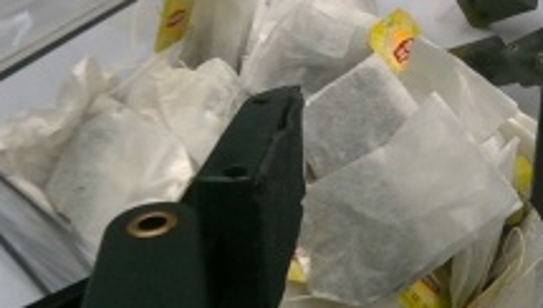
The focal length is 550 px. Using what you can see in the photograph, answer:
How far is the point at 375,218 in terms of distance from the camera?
14.6cm

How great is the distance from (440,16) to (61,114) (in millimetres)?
133

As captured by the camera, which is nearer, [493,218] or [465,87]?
[493,218]

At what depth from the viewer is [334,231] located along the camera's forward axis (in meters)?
0.149

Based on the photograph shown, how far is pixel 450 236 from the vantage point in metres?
0.136

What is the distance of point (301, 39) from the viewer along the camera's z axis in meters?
0.180

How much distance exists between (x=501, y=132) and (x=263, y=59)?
79 mm

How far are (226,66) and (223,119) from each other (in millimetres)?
22

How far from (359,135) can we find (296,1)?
54 mm

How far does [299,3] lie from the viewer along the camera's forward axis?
7.25 inches

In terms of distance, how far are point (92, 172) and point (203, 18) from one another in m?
0.068

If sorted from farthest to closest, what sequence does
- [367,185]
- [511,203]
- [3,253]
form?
[3,253] > [367,185] > [511,203]

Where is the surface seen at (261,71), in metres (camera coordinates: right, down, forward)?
(-0.003, -0.027, 0.181)

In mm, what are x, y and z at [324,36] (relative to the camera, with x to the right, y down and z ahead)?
(18, -40, 184)

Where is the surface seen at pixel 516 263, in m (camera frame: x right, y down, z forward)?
(0.074, 0.034, 0.159)

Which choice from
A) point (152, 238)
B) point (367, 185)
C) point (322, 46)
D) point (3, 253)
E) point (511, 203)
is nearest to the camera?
point (152, 238)

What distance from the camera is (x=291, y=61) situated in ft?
0.593

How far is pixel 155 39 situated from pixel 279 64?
0.052 meters

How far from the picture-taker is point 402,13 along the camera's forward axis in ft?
0.646

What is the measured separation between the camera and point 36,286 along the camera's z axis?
223 millimetres

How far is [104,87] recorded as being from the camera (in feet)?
0.635

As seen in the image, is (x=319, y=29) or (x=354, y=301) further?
(x=319, y=29)

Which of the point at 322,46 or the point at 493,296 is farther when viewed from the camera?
the point at 322,46
